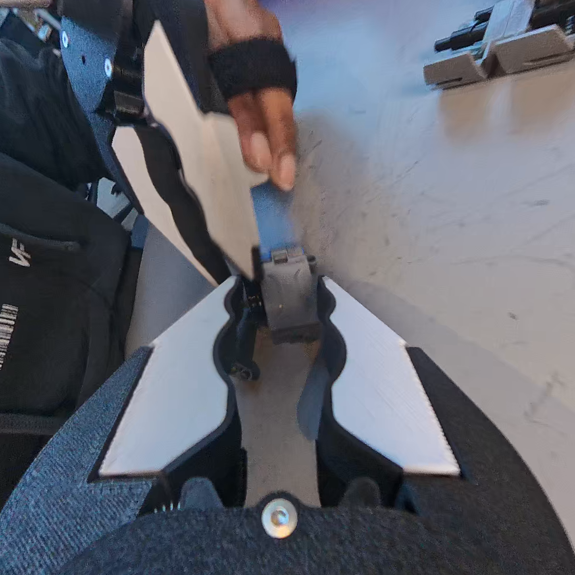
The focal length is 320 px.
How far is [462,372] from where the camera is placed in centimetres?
12.1

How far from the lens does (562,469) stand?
9.5 centimetres

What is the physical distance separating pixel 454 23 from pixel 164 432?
236 millimetres

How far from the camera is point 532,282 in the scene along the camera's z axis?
11.7 cm

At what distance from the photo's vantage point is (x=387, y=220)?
16.6 cm

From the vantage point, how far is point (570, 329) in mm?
106

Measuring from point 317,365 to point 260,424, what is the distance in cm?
4.7

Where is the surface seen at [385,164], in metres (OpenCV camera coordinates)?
(0.053, -0.065, 0.179)

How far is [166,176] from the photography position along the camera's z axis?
16.0 cm

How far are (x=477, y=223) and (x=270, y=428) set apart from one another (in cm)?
13.8

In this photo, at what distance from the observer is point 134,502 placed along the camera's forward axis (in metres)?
0.054

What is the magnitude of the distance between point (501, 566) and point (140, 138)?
185 mm

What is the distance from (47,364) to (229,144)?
22.3 cm

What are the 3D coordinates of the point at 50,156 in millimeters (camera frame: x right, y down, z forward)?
(-240, -131, 333)

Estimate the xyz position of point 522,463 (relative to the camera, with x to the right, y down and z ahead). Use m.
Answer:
(0.047, 0.035, 0.062)

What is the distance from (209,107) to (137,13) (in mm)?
51

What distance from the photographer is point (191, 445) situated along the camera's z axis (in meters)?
0.064

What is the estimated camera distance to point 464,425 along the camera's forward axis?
69 millimetres
